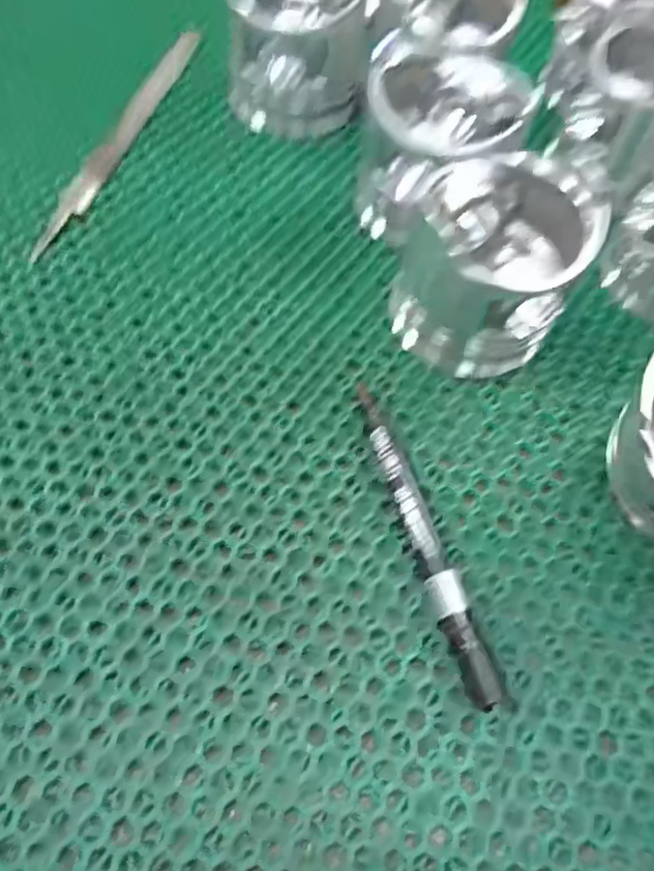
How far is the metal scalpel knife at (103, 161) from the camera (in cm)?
43.0
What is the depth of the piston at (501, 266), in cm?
33.6
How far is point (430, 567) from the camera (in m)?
0.29
